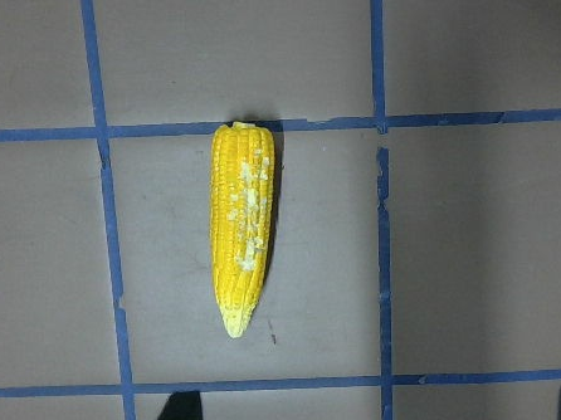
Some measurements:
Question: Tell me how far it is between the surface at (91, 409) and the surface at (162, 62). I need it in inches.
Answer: About 12.8 in apart.

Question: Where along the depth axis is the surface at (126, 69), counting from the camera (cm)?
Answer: Maybe 49.5 cm.

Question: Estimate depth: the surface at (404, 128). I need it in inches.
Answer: Depth: 19.1 in.

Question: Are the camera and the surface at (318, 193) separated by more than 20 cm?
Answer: yes

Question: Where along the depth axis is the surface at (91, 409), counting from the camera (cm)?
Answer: Estimated at 57.0 cm.

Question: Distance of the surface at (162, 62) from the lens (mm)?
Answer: 491 mm.

